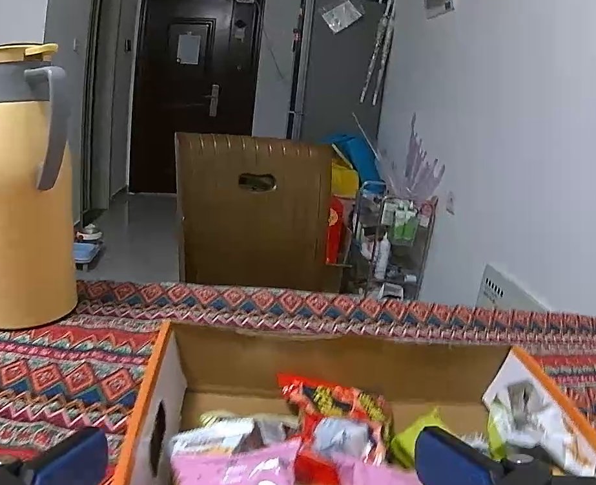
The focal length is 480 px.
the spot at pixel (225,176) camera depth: 1126 mm
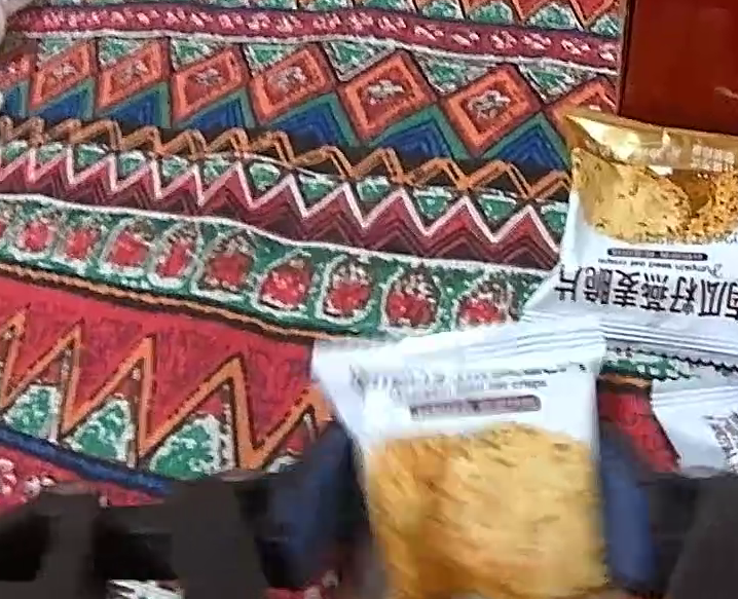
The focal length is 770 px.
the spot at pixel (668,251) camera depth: 181 mm
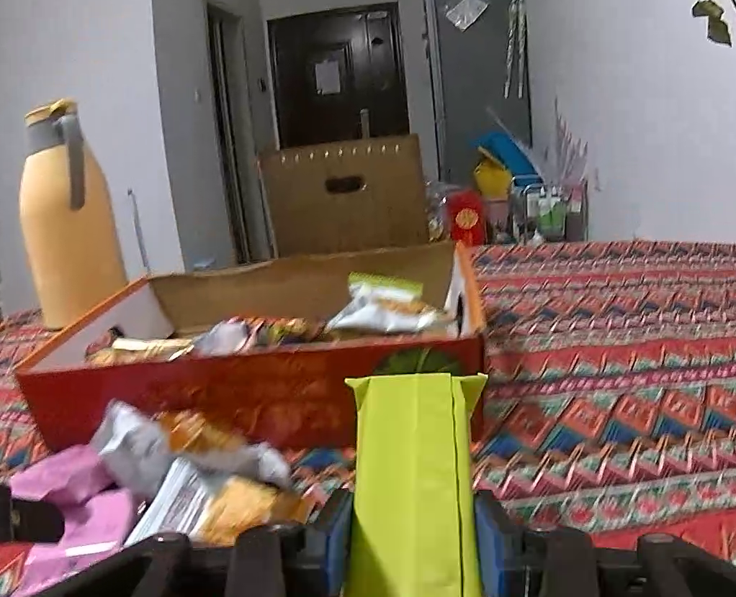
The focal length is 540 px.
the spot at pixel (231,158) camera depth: 3801 mm
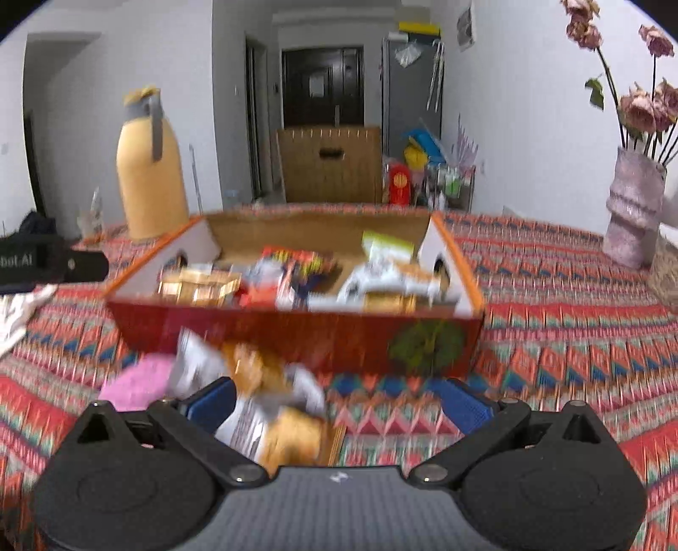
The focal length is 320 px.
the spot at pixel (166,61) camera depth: 1839 mm
